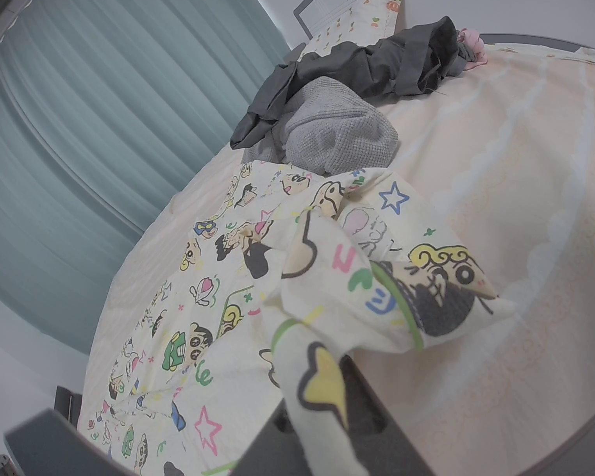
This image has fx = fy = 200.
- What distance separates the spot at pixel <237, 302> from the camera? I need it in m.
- 0.173 m
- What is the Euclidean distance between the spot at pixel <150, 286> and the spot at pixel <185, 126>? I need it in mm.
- 1239 mm
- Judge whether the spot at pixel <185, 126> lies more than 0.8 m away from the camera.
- yes
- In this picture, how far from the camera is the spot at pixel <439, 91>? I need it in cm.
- 21.6 cm
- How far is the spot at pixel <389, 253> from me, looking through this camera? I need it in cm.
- 12.2 cm
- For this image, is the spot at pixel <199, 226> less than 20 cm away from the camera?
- no
